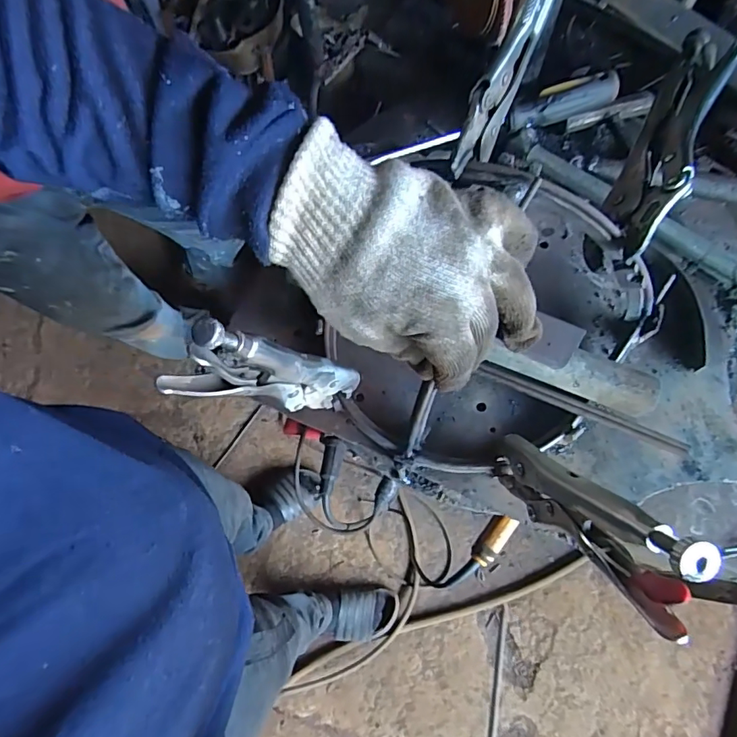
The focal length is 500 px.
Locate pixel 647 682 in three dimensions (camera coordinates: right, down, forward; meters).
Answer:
(0.607, 0.682, 1.051)

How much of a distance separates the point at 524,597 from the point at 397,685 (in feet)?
1.116

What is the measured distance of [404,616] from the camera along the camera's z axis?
42.89 inches

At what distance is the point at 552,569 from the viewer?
111.4 centimetres

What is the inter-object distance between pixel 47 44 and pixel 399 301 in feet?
0.589

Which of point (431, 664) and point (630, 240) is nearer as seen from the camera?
point (630, 240)

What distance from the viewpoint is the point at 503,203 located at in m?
0.270

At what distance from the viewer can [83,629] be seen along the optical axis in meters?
0.208

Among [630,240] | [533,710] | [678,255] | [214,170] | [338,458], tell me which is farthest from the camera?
[533,710]

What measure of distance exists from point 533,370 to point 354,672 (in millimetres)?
988

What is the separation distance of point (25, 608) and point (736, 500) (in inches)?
31.23

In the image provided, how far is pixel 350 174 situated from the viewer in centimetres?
24.2

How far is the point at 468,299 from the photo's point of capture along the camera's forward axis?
248 millimetres

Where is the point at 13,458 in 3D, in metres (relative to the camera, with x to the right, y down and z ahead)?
(-0.159, 0.040, 0.227)

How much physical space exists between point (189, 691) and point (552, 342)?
28.1 centimetres

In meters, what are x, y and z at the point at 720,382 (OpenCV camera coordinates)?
(0.286, 0.012, 0.396)

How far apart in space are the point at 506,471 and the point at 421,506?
85.8cm

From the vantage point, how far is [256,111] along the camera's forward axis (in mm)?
222

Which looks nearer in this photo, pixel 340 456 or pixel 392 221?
pixel 392 221

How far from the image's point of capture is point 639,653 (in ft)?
3.506

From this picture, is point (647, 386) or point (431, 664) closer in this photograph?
point (647, 386)

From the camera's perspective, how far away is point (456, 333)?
253 millimetres

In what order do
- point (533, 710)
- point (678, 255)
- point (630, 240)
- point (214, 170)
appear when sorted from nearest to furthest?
point (214, 170) < point (630, 240) < point (678, 255) < point (533, 710)
